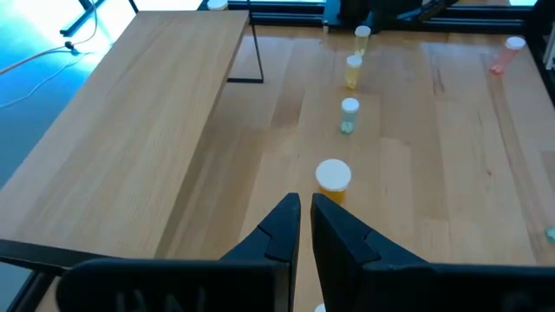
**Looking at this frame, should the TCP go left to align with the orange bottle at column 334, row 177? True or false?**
false

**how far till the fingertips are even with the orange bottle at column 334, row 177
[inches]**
9.3 in

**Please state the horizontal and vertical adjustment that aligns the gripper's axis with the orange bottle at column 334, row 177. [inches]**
right by 2.3 in; down by 3.6 in

